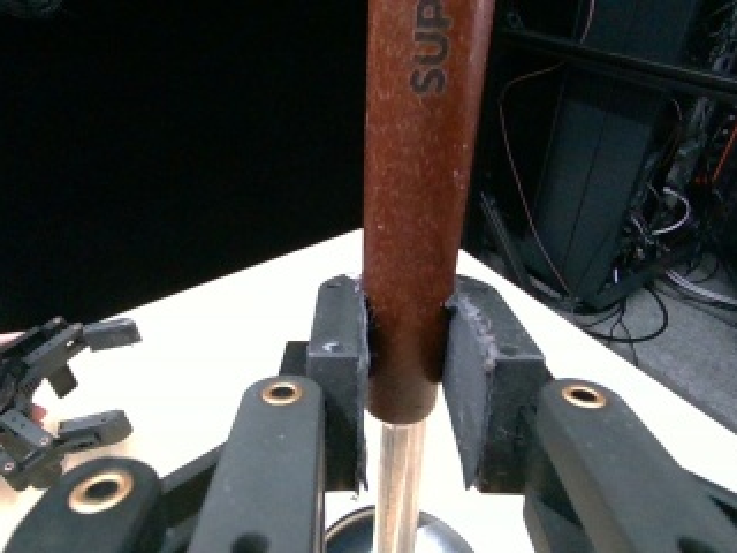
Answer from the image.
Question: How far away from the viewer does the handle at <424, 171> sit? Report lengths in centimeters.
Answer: 7.9 cm, roughly.

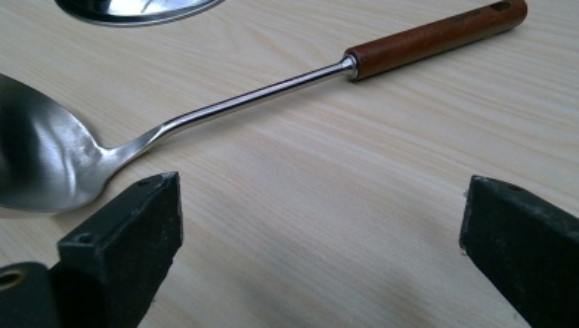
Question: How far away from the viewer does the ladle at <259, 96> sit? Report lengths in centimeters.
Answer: 15.9 cm, roughly.

